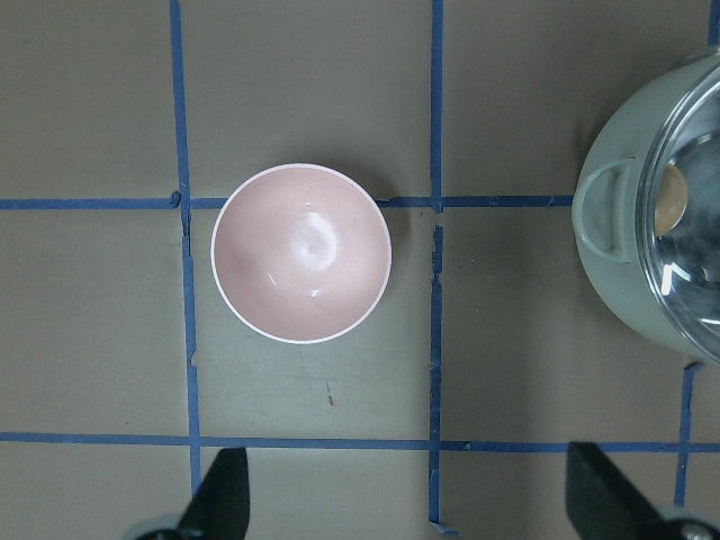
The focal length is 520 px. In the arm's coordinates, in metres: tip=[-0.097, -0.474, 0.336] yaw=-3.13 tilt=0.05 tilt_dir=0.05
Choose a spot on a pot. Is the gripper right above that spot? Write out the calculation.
Pot: pixel (646, 203)
Spot straight below the gripper: (394, 293)
Gap right in the image ≈ 0.170 m
Gap up in the image ≈ 0.081 m
Image right, in the arm's axes = (cos(yaw), sin(yaw)) = (cos(-3.13), sin(-3.13)) = (-1.000, -0.012)
Image up, in the arm's axes = (-sin(yaw), cos(yaw)) = (0.012, -1.000)
Move = gap right · image right + gap up · image up = 0.170 · (-1.000, -0.012) + 0.081 · (0.012, -1.000) = (-0.169, -0.083) m
New position = tip + move = (-0.097, -0.474) + (-0.169, -0.083) = (-0.266, -0.557) m
Distance to move = √((-0.169)² + (-0.083)²) = 0.188 m
Lined up (within 0.02 m)? 0.188 ≥ 0.02, so no
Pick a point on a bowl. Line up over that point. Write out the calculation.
Bowl: pixel (300, 250)
Spot straight below the gripper: (394, 293)
Gap right in the image ≈ -0.088 m
Gap up in the image ≈ 0.042 m
Image right, in the arm's axes = (cos(yaw), sin(yaw)) = (cos(-3.13), sin(-3.13)) = (-1.000, -0.012)
Image up, in the arm's axes = (-sin(yaw), cos(yaw)) = (0.012, -1.000)
Move = gap right · image right + gap up · image up = -0.088 · (-1.000, -0.012) + 0.042 · (0.012, -1.000) = (0.089, -0.041) m
New position = tip + move = (-0.097, -0.474) + (0.089, -0.041) = (-0.008, -0.515) m
Distance to move = √(0.089² + (-0.041)²) = 0.098 m
Lined up before moving (within 0.02 m)? 0.098 ≥ 0.02, so no
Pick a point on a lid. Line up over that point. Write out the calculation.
Lid: pixel (678, 191)
Spot straight below the gripper: (394, 293)
Gap right in the image ≈ 0.223 m
Gap up in the image ≈ 0.090 m
Image right, in the arm's axes = (cos(yaw), sin(yaw)) = (cos(-3.13), sin(-3.13)) = (-1.000, -0.012)
Image up, in the arm's axes = (-sin(yaw), cos(yaw)) = (0.012, -1.000)
Move = gap right · image right + gap up · image up = 0.223 · (-1.000, -0.012) + 0.090 · (0.012, -1.000) = (-0.222, -0.093) m
New position = tip + move = (-0.097, -0.474) + (-0.222, -0.093) = (-0.319, -0.567) m
Distance to move = √((-0.222)² + (-0.093)²) = 0.241 m
Lined up before moving (within 0.02 m)? 0.241 ≥ 0.02, so no
